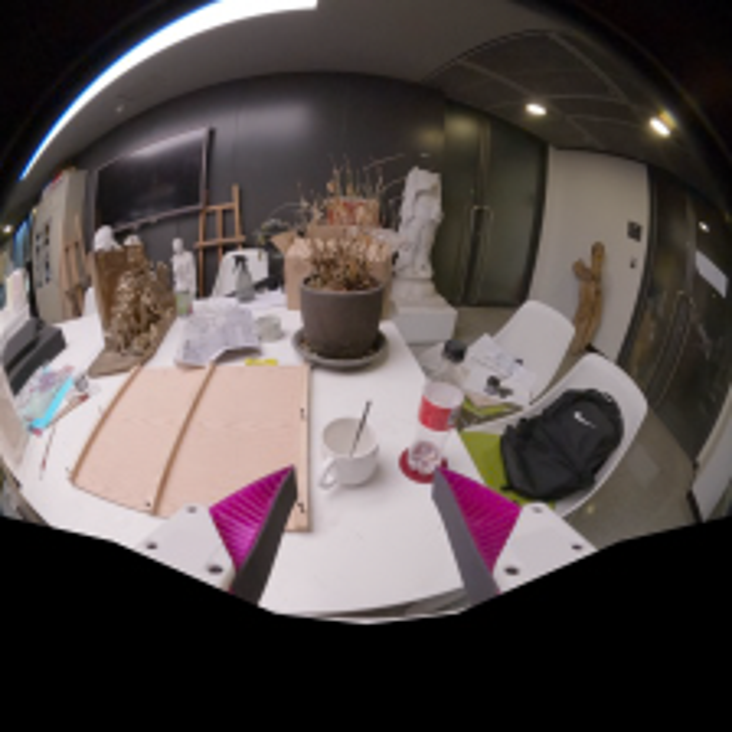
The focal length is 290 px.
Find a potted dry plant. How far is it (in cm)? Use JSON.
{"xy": [341, 302], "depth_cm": 65.5}
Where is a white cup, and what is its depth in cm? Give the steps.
Location: (338, 436)
Edges: (349, 419), (349, 485)
Apparent span = 485 - 419 = 66 px
True span ≈ 10.9 cm
Distance from the camera = focal length * true span / apparent span = 290 * 10.9 / 66 = 47.9 cm
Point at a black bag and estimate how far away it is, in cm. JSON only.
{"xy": [553, 452], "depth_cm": 72.4}
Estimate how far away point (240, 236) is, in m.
2.221
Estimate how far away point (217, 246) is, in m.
2.282
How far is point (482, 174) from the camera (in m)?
2.580
